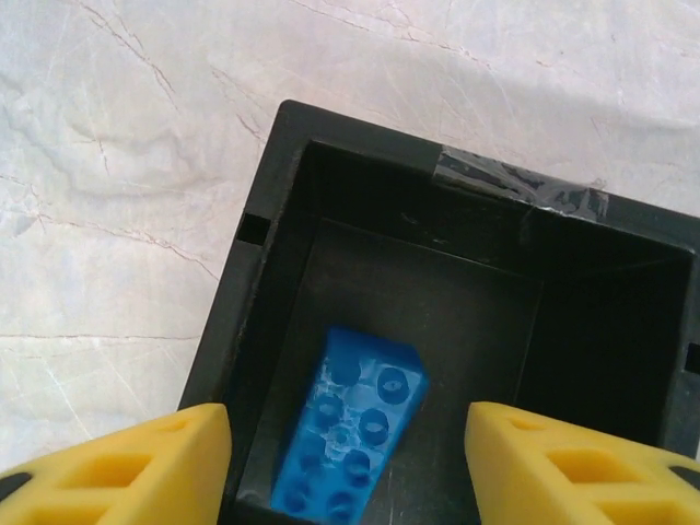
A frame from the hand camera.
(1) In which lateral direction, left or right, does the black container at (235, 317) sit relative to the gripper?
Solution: left
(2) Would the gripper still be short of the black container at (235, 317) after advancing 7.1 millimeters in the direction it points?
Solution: yes
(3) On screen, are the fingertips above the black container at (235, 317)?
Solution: no
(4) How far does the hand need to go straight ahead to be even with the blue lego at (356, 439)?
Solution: about 2.9 centimeters
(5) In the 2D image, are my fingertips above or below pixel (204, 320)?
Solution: below
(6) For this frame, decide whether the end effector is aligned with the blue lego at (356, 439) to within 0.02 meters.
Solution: no
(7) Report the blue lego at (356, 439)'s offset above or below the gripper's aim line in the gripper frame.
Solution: down by 3.7 centimeters
